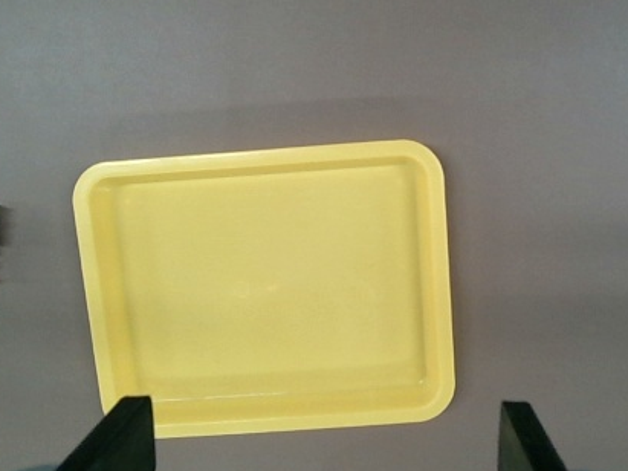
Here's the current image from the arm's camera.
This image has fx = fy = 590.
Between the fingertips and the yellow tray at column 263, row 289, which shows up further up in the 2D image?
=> the yellow tray at column 263, row 289
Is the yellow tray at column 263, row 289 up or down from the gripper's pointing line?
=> down
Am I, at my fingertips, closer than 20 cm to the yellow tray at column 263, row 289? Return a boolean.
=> false
